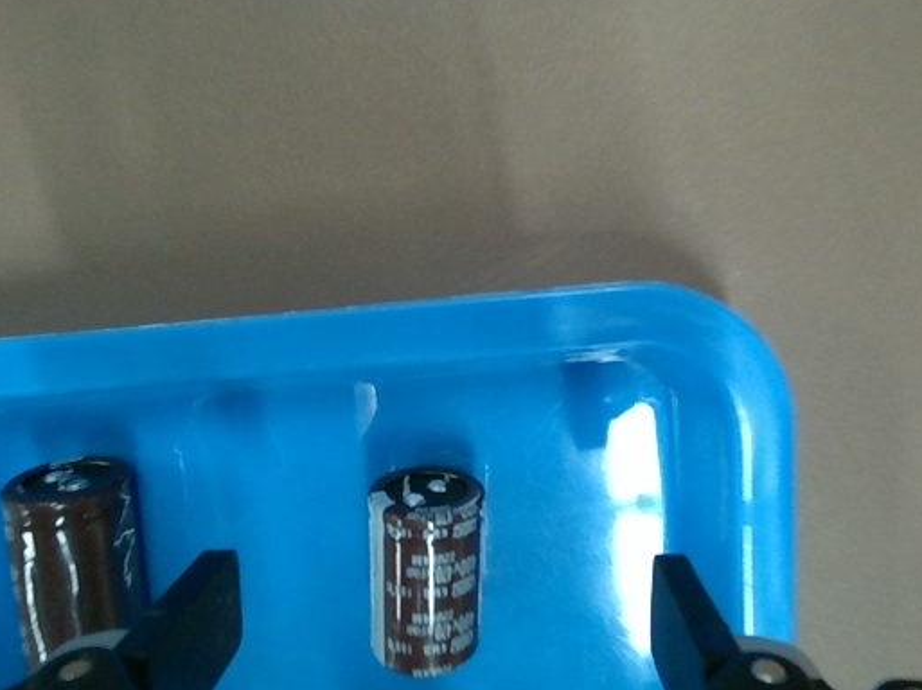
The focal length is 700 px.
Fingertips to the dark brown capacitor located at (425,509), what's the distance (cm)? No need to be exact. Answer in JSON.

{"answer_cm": 2}

